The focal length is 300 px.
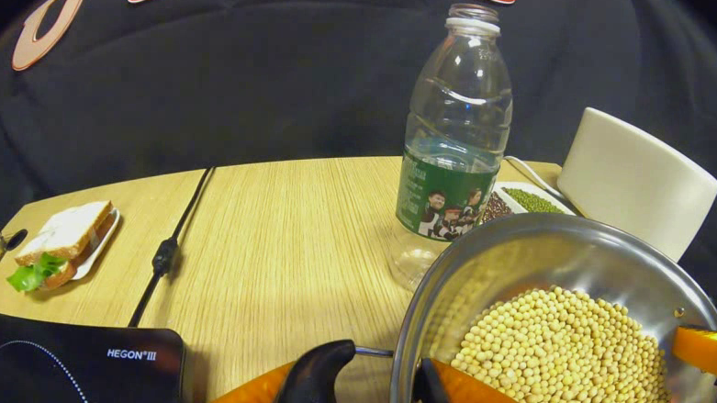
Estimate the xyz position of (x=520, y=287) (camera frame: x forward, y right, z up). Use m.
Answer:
(0.197, 0.129, -0.073)

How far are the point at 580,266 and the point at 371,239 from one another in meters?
0.197

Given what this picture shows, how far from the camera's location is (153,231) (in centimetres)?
27.2

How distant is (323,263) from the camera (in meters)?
0.247

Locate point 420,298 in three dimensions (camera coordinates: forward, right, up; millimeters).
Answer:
(131, 30, -52)

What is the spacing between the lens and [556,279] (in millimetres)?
198

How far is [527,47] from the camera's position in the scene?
0.343 m

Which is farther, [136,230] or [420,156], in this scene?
[136,230]

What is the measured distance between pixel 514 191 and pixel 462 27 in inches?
10.89

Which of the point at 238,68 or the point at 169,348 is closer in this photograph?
the point at 169,348

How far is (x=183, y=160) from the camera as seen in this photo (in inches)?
17.99

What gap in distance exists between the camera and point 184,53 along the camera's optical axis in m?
0.353

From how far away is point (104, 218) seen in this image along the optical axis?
249mm

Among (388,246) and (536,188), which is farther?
(536,188)

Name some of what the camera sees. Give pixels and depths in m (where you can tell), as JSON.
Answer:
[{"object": "clear bottle", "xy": [454, 143]}, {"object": "steel pot", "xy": [503, 263], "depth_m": 0.183}, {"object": "black induction cooktop", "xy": [72, 374]}, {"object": "sandwich plate", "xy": [63, 237]}]

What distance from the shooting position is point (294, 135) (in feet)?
1.499

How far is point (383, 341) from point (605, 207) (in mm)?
332

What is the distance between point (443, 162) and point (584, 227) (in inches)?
5.51
